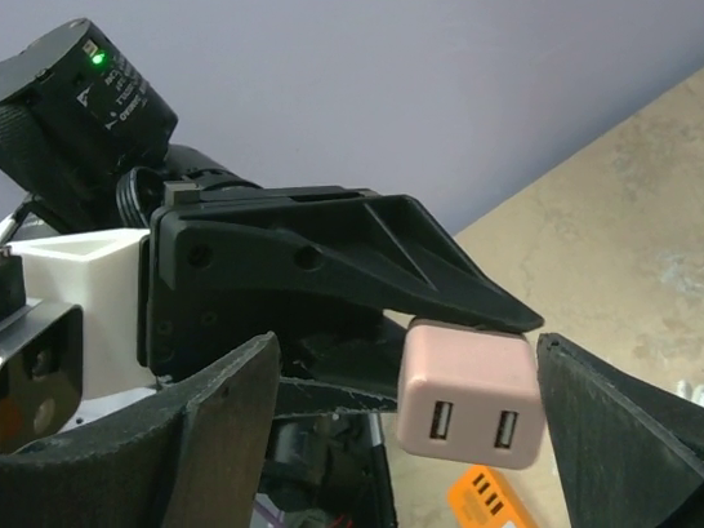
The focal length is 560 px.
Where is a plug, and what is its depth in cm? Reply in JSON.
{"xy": [472, 418], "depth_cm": 15.1}
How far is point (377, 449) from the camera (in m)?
0.609
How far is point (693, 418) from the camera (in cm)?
7.3
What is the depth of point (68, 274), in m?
0.169
